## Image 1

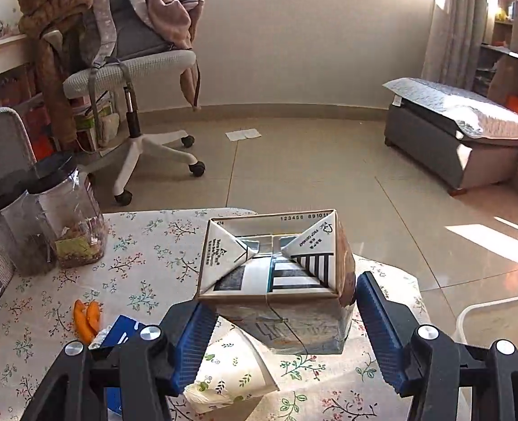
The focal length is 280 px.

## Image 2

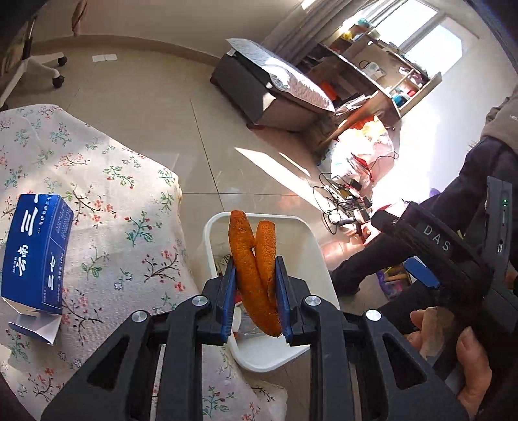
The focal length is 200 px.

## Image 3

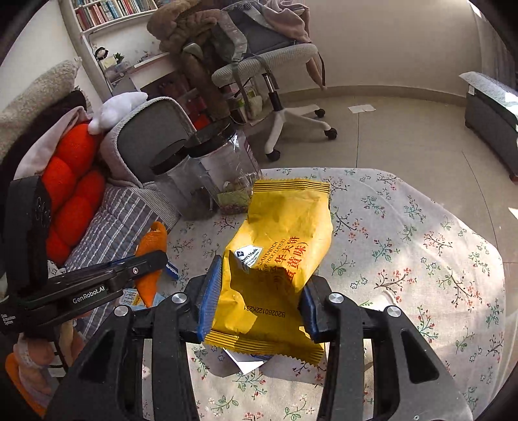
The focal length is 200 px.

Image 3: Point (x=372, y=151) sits 30.1 inches from the camera.
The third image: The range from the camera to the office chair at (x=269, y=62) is 24.0 inches.
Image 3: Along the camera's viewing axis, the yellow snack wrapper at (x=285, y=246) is 4.1 inches out.
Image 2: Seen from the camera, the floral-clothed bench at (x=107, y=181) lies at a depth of 7.6 inches.
